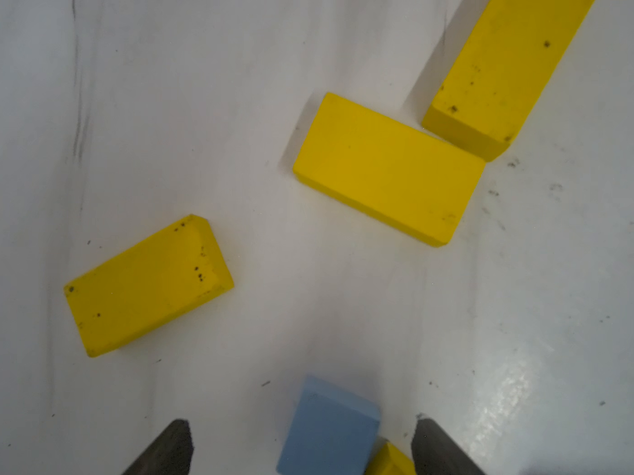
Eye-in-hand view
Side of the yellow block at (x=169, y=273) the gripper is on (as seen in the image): right
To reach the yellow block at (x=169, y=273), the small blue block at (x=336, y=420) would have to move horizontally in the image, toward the left.
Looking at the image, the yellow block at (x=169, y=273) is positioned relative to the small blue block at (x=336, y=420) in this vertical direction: up.
